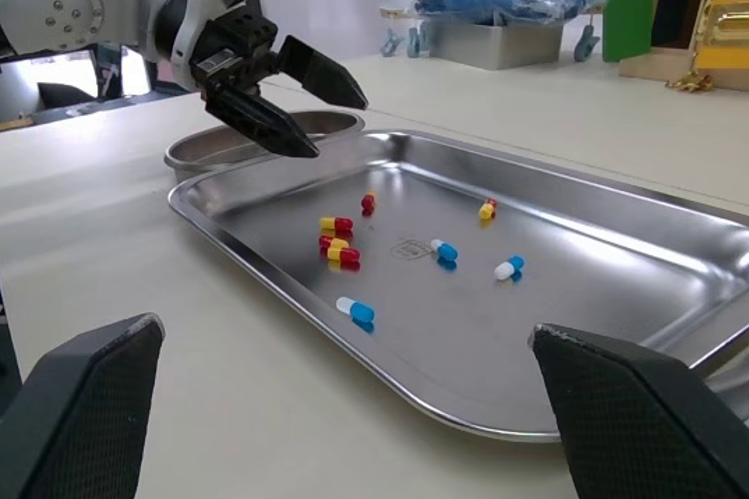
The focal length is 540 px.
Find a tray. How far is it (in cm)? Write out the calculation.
Position in the image: (636, 265)
Edge pixels: (181, 214), (732, 355)
Span in pixels = sqrt((732 - 181)^2 + (355 - 214)^2) = 569 px
True span ≈ 27.6 cm
Depth = focal length * true span / span in pixels = 540 * 27.6 / 569 = 26.2 cm
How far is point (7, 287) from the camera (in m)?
0.326
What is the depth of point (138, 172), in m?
0.486
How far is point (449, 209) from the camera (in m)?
0.352
